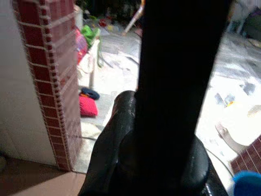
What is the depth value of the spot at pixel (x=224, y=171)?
93.5 centimetres.
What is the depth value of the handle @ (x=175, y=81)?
5.4 centimetres.
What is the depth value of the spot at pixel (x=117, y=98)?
10.2 centimetres.
